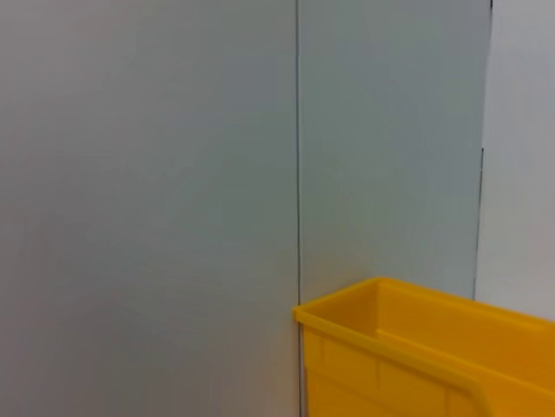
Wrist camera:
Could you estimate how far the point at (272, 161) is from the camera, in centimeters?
45.1 cm

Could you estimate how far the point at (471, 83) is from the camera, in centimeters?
69.6 cm

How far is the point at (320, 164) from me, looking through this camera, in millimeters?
497 mm

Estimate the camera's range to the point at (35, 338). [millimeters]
326 mm

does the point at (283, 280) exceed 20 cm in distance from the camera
Yes

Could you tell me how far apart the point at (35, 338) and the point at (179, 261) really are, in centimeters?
11.0 cm

